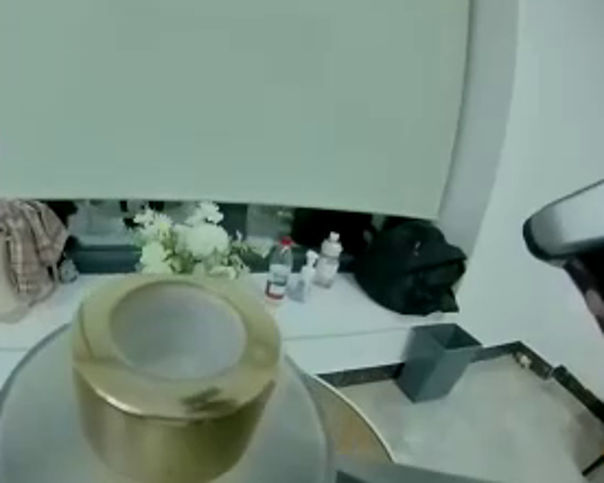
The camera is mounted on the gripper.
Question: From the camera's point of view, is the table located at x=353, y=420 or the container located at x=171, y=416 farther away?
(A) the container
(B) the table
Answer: (B) the table

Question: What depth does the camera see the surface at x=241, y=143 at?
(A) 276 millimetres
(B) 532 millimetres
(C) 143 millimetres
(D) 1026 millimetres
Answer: (D) 1026 millimetres

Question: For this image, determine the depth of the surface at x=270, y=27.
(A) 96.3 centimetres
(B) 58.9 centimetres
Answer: (A) 96.3 centimetres

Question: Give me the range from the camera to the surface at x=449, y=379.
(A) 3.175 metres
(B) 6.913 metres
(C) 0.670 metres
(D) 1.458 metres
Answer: (D) 1.458 metres

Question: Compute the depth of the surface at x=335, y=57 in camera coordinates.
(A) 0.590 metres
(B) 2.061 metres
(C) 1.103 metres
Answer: (C) 1.103 metres

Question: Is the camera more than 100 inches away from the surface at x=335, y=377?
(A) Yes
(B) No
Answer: (B) No

